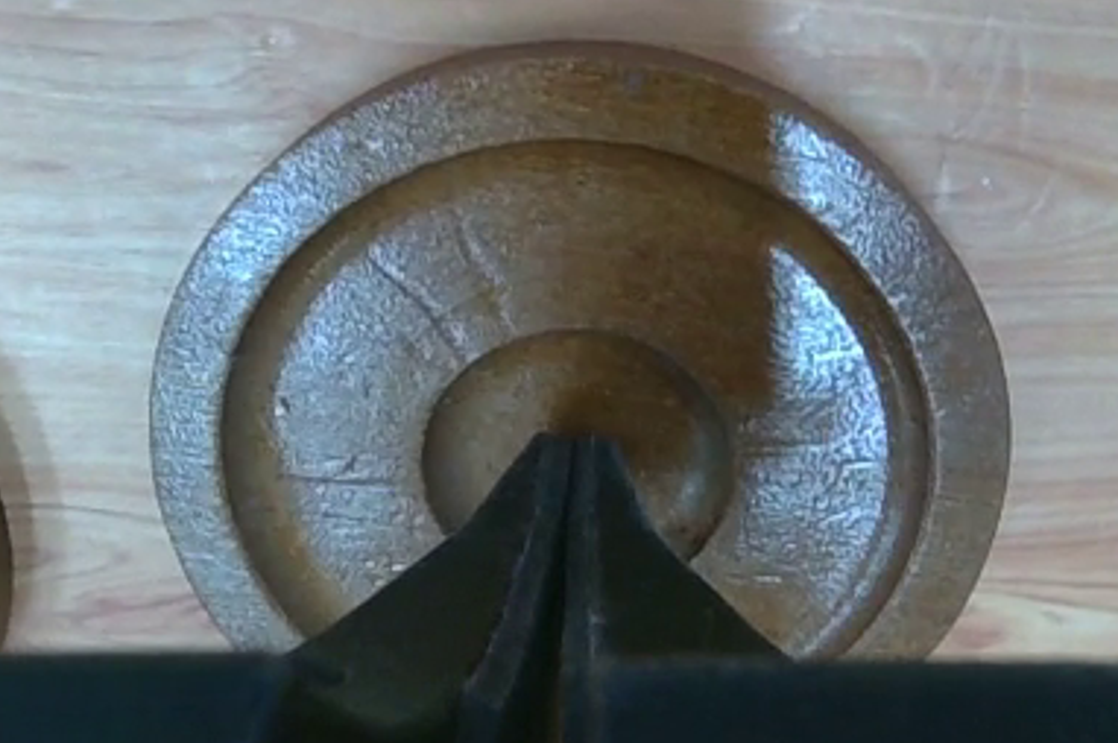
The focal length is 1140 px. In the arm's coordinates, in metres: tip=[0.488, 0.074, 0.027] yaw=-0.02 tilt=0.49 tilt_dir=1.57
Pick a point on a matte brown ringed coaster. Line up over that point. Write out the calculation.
Matte brown ringed coaster: pixel (618, 244)
Spot straight below the gripper: (574, 443)
Gap right in the image ≈ 0.005 m
Gap up in the image ≈ 0.030 m
Image right, in the arm's axes = (cos(yaw), sin(yaw)) = (cos(-0.02), sin(-0.02)) = (1.000, -0.020)
Image up, in the arm's axes = (-sin(yaw), cos(yaw)) = (0.020, 1.000)
Move = gap right · image right + gap up · image up = 0.005 · (1.000, -0.020) + 0.030 · (0.020, 1.000) = (0.006, 0.030) m
Target = tip + move = (0.488, 0.074) + (0.006, 0.030) = (0.494, 0.104) m
Distance to move = √(0.006² + 0.030²) = 0.031 m
Lined up to begin with (within 0.02 m)? 0.031 ≥ 0.02, so no
